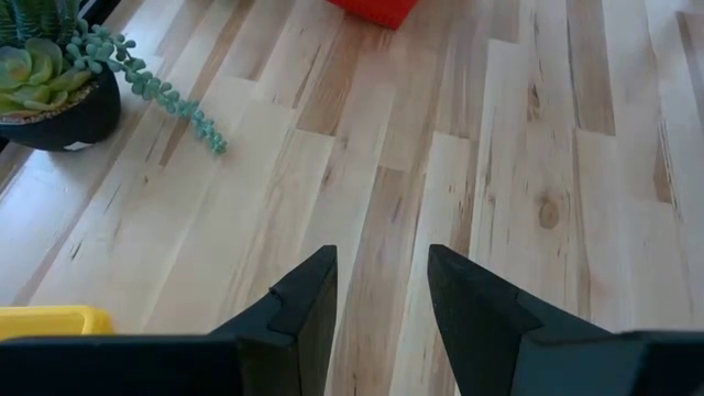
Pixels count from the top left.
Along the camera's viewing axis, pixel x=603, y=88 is 37.0 centimetres out.
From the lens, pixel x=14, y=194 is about 28.8 centimetres away.
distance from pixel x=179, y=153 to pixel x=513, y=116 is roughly 31.4 centimetres
